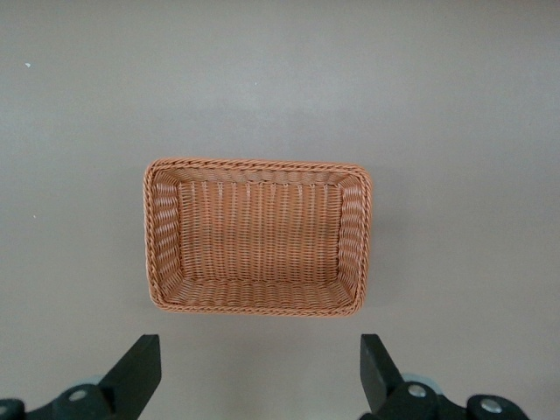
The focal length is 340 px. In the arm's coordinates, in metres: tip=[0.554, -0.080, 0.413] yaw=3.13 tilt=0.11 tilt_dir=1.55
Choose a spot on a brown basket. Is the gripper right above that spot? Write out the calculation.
Brown basket: at (249, 236)
Where the gripper would land: (276, 203)
Offset right in the image: about -0.047 m
Offset up in the image: about -0.056 m
Image right, in the arm's axes = (cos(yaw), sin(yaw)) = (cos(3.13), sin(3.13)) = (-1.000, 0.012)
Image up, in the arm's axes = (-sin(yaw), cos(yaw)) = (-0.012, -1.000)
Move = offset right * image right + offset up * image up = -0.047 * (-1.000, 0.012) + (-0.056) * (-0.012, -1.000) = (0.048, 0.055) m
Target = tip + move = (0.554, -0.080) + (0.048, 0.055) = (0.602, -0.025) m
Length of the move = sqrt(0.048^2 + 0.055^2) = 0.073 m
Lined up (within 0.02 m)? 0.073 >= 0.02, so no
